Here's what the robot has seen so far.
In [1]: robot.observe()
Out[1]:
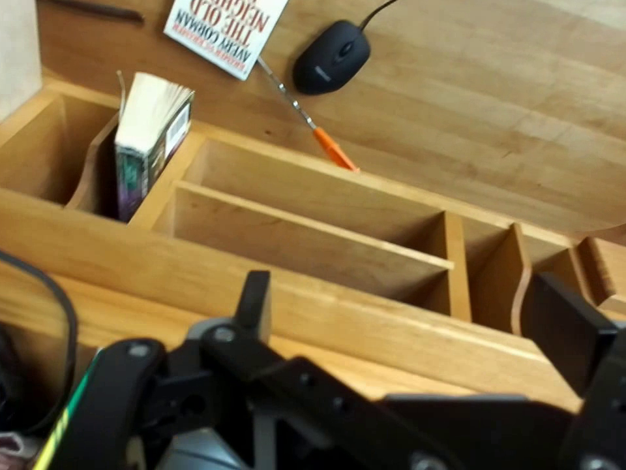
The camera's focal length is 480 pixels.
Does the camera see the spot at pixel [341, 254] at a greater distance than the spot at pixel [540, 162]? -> No
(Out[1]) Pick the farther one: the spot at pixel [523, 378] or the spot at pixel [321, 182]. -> The spot at pixel [321, 182]
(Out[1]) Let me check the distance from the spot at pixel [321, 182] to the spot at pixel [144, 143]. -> 0.190 meters
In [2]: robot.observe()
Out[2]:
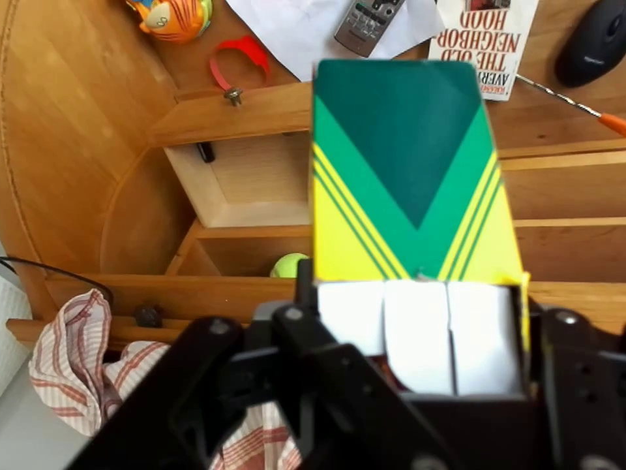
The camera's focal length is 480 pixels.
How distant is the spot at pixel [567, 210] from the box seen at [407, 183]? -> 0.450 meters
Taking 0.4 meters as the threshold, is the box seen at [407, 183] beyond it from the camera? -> No
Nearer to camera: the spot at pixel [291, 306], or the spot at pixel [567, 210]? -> The spot at pixel [291, 306]
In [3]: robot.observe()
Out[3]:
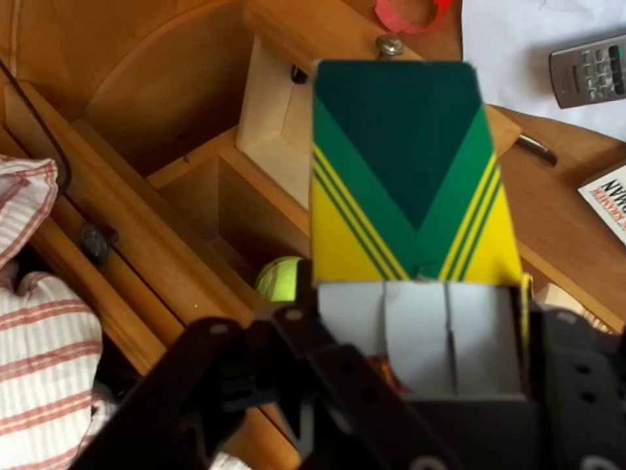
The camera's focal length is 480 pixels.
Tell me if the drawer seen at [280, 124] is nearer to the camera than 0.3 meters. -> No
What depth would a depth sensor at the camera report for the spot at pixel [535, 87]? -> 0.457 meters
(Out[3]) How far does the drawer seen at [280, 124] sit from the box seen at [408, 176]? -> 0.349 meters
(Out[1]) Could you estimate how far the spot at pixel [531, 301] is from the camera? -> 0.158 meters
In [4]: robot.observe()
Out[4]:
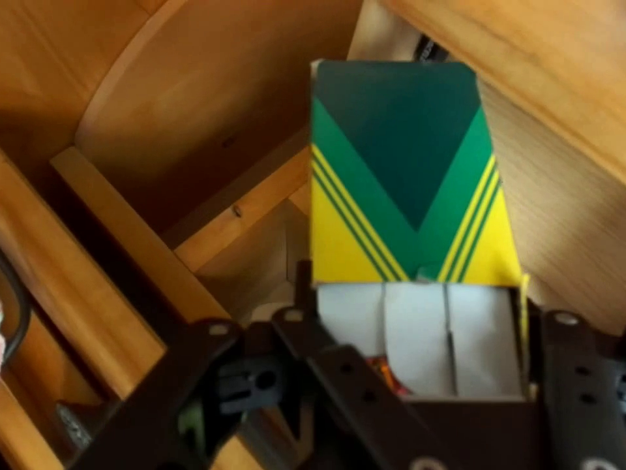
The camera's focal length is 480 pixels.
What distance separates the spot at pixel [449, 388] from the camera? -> 0.117 meters
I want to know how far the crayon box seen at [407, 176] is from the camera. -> 0.139 meters
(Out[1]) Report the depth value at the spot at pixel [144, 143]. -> 0.385 meters
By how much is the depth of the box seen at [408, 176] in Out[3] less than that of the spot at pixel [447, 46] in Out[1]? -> 0.409 meters
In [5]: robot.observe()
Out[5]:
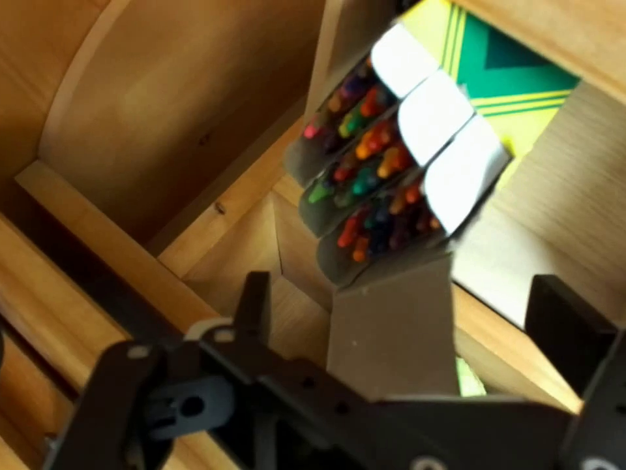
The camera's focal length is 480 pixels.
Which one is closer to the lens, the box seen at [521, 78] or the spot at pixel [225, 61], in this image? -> The box seen at [521, 78]
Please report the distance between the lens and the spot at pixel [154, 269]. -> 0.240 meters
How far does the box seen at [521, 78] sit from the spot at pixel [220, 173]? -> 0.304 meters
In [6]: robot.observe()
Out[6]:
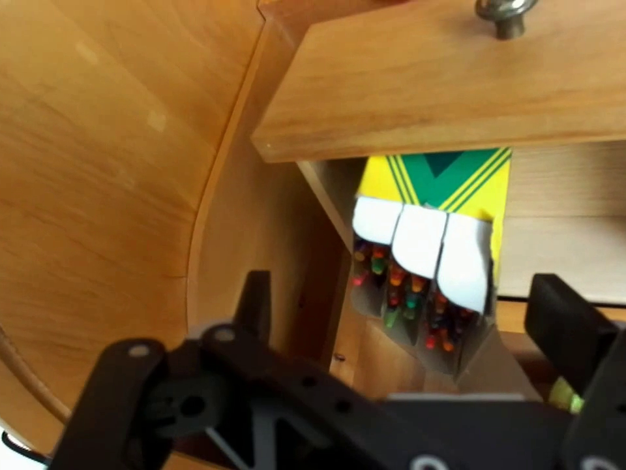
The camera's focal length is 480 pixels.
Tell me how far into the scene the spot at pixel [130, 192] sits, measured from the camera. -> 0.287 meters
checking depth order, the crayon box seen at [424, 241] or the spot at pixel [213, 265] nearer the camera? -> The crayon box seen at [424, 241]
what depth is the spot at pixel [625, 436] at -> 0.076 meters
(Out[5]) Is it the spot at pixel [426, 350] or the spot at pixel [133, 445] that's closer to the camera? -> The spot at pixel [133, 445]
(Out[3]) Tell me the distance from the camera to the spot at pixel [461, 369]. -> 0.120 meters
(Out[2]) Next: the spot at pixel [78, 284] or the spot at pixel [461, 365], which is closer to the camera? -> The spot at pixel [461, 365]
